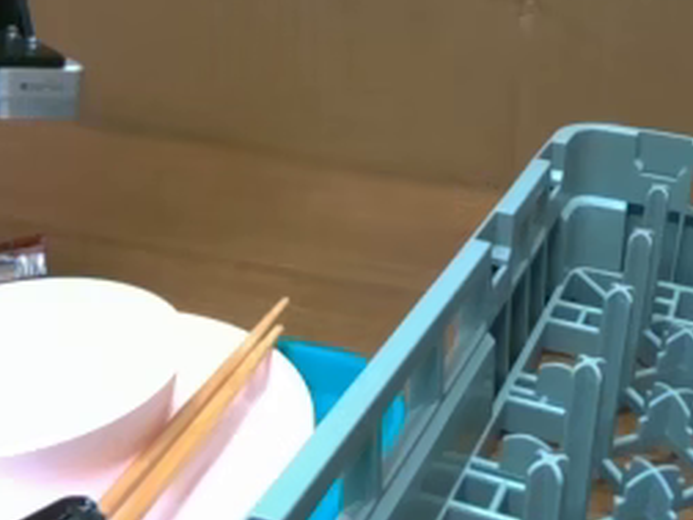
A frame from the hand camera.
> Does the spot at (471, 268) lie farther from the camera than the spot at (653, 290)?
No
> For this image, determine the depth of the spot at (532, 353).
41.7cm
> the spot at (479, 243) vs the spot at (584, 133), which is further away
The spot at (584, 133)
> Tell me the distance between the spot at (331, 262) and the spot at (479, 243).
21.3cm
